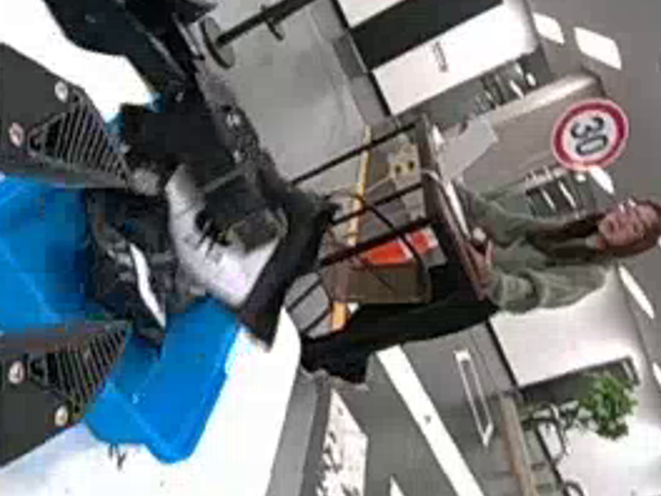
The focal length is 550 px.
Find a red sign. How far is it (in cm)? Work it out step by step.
Position in the image: (592, 129)
Endpoints: (589, 101), (589, 166)
Size in the image = 166 - 101 = 65 px
Physical size ≈ 39.7 cm
Depth = focal length * physical size / size in the image = 550 * 39.7 / 65 = 335.9 cm
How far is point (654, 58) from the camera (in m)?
3.961
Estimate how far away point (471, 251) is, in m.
1.769
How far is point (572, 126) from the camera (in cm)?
331.4
